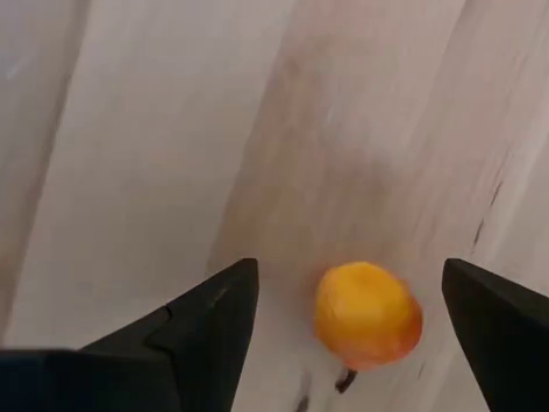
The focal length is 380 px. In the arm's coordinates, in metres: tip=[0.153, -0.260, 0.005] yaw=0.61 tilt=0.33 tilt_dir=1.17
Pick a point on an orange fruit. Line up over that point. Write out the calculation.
Orange fruit: at (368, 314)
Spot straight below the gripper: (354, 278)
Gap right in the image ~ -0.001 m
Gap up in the image ~ -0.005 m
Image right, in the arm's axes = (cos(yaw), sin(yaw)) = (cos(0.61), sin(0.61)) = (0.820, 0.573)
Image up, in the arm's axes = (-sin(yaw), cos(yaw)) = (-0.573, 0.820)
Move = gap right * image right + gap up * image up = -0.001 * (0.820, 0.573) + (-0.005) * (-0.573, 0.820) = (0.002, -0.005) m
Goal = tip + move = (0.153, -0.260) + (0.002, -0.005) = (0.155, -0.265) m
Length of the move = sqrt(0.002**2 + (-0.005)**2) = 0.005 m
Already lined up (within 0.02 m)? 0.005 < 0.02, so yes
